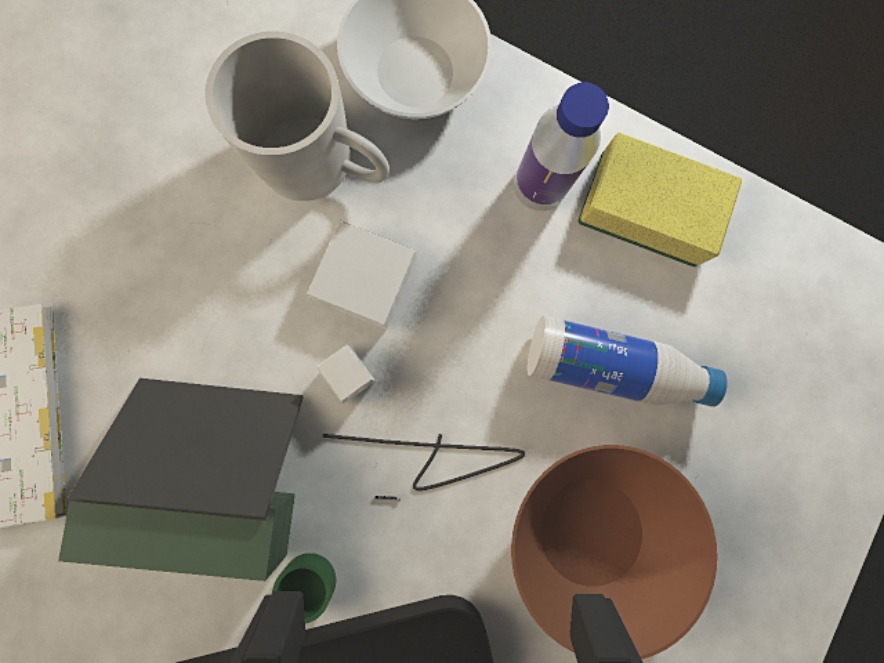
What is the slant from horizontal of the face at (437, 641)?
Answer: ~0 degrees
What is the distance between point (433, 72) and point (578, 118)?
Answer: ~19 cm
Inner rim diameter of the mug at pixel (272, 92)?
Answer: ~8 cm
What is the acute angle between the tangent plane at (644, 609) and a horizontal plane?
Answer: ~59 degrees
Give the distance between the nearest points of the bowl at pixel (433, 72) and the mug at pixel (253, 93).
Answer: ~2 cm
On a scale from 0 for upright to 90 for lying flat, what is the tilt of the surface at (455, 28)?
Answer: ~39 degrees
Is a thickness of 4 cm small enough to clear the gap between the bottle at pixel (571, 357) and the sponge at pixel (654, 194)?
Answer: yes
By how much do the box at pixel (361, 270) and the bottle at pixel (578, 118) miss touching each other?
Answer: ~10 cm
